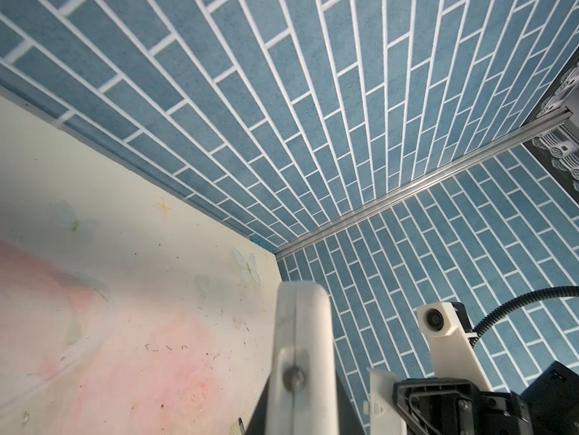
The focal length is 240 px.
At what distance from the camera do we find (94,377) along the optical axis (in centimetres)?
22.5

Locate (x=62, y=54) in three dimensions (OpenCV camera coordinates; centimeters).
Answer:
(-24.5, -16.4, 29.3)

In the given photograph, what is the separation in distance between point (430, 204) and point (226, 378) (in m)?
0.718

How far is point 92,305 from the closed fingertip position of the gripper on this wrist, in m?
0.263

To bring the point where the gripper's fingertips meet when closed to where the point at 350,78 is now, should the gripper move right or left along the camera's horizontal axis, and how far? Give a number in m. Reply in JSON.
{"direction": "right", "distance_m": 0.097}

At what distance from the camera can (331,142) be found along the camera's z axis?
0.518m

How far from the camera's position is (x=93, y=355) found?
9.14 inches

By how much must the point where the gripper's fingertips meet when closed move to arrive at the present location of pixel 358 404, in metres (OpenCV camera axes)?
(0.192, 0.434, 0.552)

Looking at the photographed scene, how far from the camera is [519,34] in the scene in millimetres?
433

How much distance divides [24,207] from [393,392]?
1.200 feet

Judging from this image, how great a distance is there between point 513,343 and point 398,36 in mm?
697

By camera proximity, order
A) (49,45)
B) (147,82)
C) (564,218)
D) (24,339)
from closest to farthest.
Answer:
(24,339)
(49,45)
(147,82)
(564,218)

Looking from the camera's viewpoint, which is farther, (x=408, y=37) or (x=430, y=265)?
(x=430, y=265)

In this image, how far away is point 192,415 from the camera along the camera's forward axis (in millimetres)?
293

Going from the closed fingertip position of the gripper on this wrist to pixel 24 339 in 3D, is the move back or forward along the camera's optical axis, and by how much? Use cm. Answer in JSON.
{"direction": "forward", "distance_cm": 10.8}

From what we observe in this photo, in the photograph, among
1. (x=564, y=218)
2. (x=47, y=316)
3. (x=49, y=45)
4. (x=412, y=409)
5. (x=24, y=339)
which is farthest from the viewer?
(x=564, y=218)

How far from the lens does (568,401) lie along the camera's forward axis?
0.628ft

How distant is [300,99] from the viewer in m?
0.416

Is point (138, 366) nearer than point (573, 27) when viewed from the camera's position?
Yes

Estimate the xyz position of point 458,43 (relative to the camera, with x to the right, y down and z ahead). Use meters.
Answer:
(0.282, -0.268, 0.414)

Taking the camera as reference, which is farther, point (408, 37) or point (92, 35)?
point (408, 37)

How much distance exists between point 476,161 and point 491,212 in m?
0.155

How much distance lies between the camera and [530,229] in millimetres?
626

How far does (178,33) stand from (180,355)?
1.203 feet

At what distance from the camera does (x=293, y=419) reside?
52 millimetres

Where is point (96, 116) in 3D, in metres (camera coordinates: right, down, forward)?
(-0.258, -0.125, 0.353)

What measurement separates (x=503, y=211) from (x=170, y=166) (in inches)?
33.51
